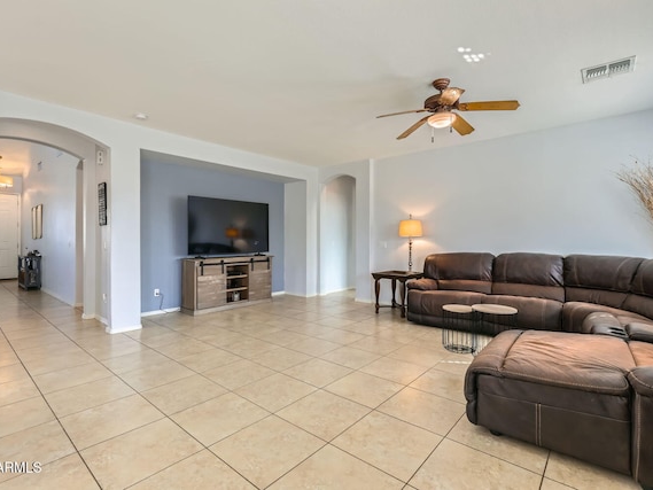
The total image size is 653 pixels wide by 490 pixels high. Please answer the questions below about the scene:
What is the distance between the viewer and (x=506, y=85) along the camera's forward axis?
10.1 feet

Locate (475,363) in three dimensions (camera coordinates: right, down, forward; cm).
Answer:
(92, 73, 202)

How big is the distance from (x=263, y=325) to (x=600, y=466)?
3.56 m

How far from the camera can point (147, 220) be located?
498cm

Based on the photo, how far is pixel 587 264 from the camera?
3805mm

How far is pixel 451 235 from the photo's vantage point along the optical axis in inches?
203

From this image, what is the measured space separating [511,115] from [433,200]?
5.71 feet

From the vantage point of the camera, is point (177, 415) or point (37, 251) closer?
point (177, 415)

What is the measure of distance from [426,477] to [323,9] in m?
2.69

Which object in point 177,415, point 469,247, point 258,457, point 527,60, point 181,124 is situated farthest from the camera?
point 469,247

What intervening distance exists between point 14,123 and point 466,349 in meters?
5.71

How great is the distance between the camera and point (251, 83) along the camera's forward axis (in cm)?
302

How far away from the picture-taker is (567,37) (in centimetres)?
234

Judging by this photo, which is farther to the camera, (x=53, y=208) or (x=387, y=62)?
(x=53, y=208)

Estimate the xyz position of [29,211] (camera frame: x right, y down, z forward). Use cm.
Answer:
(-747, -84, 822)

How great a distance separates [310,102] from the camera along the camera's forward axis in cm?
344

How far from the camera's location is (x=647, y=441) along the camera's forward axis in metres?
1.49

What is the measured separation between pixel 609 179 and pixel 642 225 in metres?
0.62

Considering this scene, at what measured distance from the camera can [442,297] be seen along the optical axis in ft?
13.8

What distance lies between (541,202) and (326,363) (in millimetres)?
3569

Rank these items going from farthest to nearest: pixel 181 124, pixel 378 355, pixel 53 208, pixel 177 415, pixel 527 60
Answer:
pixel 53 208, pixel 181 124, pixel 378 355, pixel 527 60, pixel 177 415

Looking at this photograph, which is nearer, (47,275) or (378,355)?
(378,355)

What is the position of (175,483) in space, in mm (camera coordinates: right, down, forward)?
(-710, 1118, 1535)
